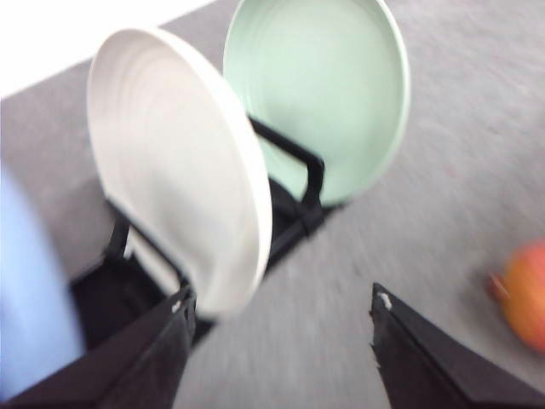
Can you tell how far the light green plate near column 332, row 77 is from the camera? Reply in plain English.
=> Looks like 0.348m.
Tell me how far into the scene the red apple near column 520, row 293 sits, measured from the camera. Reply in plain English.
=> The red apple near column 520, row 293 sits about 0.271m away.
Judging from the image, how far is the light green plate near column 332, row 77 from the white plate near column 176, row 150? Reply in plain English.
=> That's roughly 0.154m.
